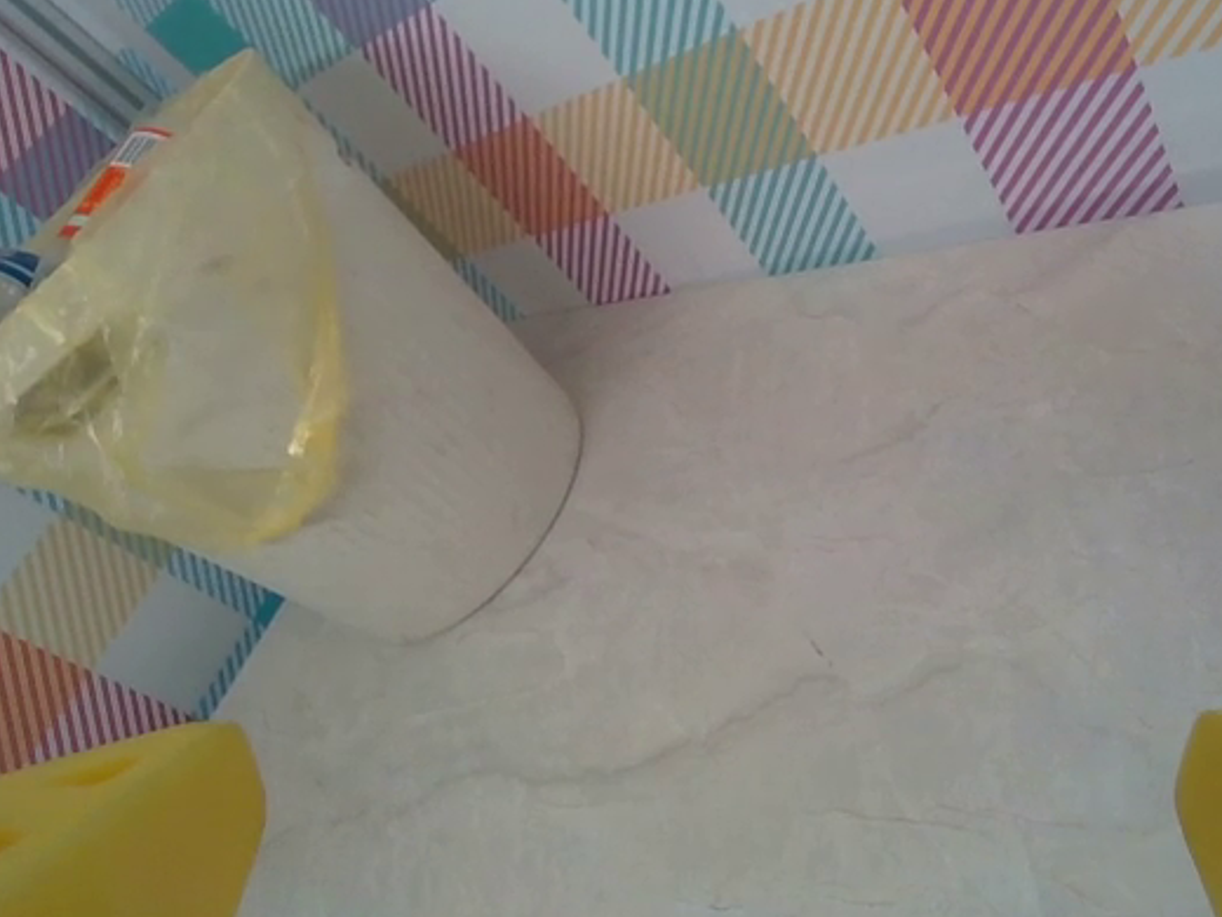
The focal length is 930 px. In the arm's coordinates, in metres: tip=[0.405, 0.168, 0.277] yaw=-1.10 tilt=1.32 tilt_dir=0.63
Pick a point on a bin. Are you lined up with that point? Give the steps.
Bin: pixel (313, 391)
Going straight down, the gripper lands: below the picture
Gap right in the picture ~ -0.284 m
Gap up in the picture ~ 0.303 m
Picture right, in the arm's axes = (cos(yaw), sin(yaw)) = (cos(-1.10), sin(-1.10)) = (0.454, -0.891)
Picture up, in the arm's axes = (-sin(yaw), cos(yaw)) = (0.891, 0.454)
Move = gap right * picture right + gap up * picture up = -0.284 * (0.454, -0.891) + 0.303 * (0.891, 0.454) = (0.141, 0.391) m
New position = tip + move = (0.405, 0.168) + (0.141, 0.391) = (0.546, 0.559) m
Length of the move = sqrt(0.141**2 + 0.391**2) = 0.416 m
Lined up (within 0.02 m)? 0.416 >= 0.02, so no
